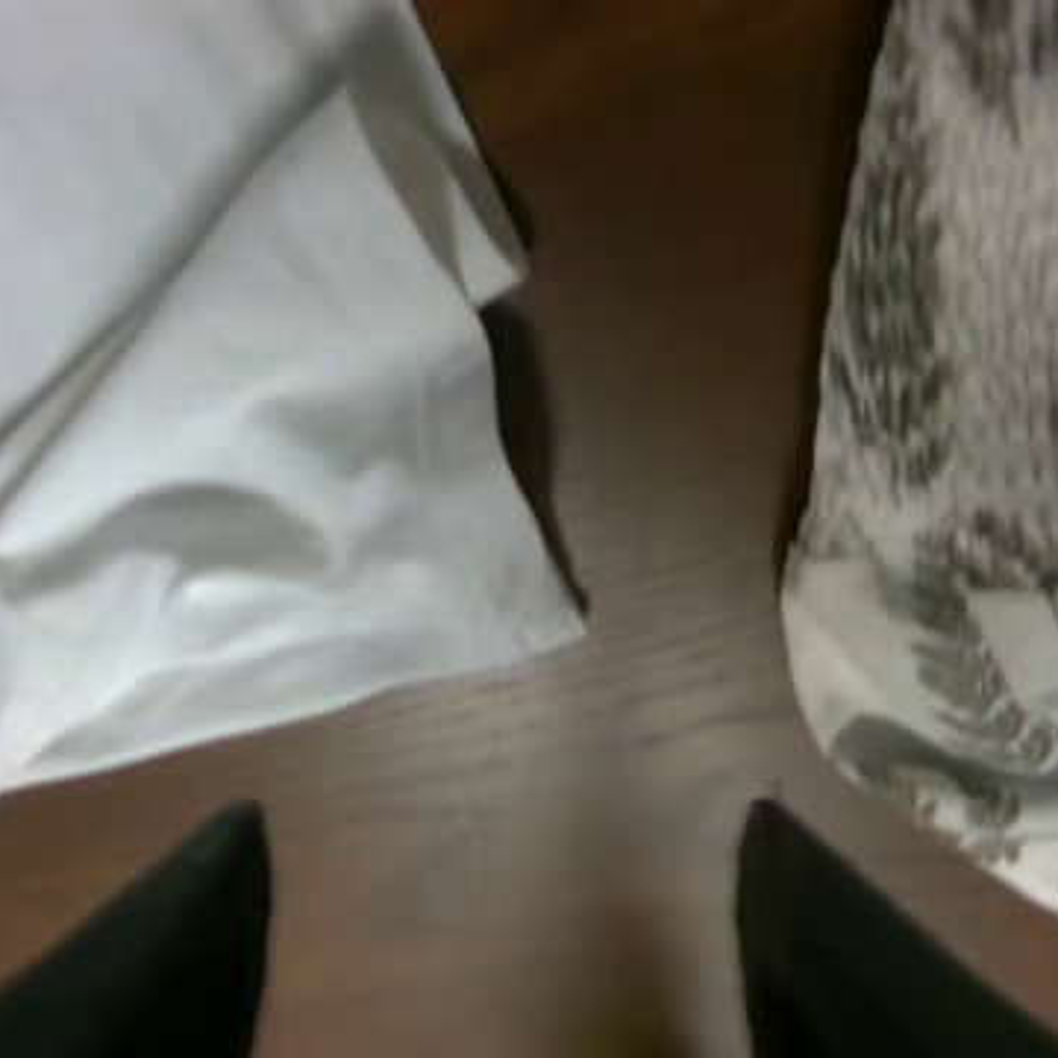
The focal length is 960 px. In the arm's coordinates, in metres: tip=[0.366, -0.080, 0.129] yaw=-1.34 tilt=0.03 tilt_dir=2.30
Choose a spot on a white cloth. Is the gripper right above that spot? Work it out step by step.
White cloth: at (45, 489)
Spot straight below the gripper: (522, 411)
Error right in the image ≈ -0.112 m
Error up in the image ≈ -0.016 m
Image right, in the arm's axes = (cos(yaw), sin(yaw)) = (cos(-1.34), sin(-1.34)) = (0.229, -0.973)
Image up, in the arm's axes = (-sin(yaw), cos(yaw)) = (0.973, 0.229)
Move = error right * image right + error up * image up = -0.112 * (0.229, -0.973) + (-0.016) * (0.973, 0.229) = (-0.041, 0.105) m
Goal = tip + move = (0.366, -0.080) + (-0.041, 0.105) = (0.325, 0.025) m
Distance to move = sqrt((-0.041)^2 + 0.105^2) = 0.113 m
Lined up (within 0.02 m)? 0.113 >= 0.02, so no
